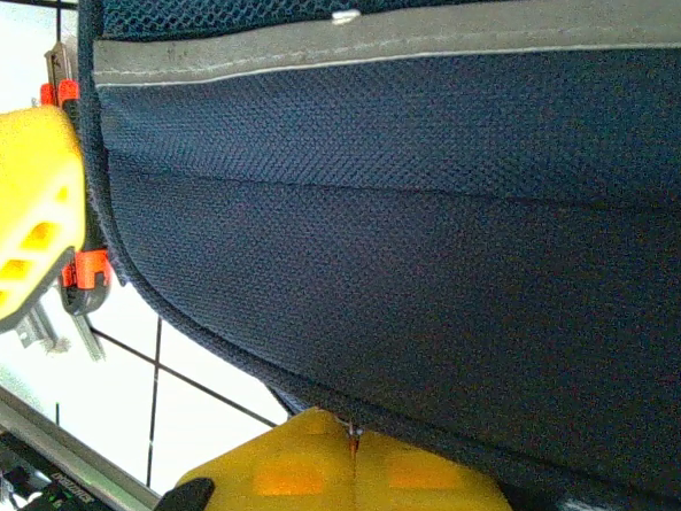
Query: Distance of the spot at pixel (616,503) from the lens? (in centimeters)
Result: 5.2
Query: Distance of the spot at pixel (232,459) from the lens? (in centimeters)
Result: 6.8
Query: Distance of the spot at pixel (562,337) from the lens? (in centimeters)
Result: 6.0
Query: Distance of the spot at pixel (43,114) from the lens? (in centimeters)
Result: 10.9
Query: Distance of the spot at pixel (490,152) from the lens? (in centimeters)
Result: 6.2
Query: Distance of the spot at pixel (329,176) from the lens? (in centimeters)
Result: 7.3
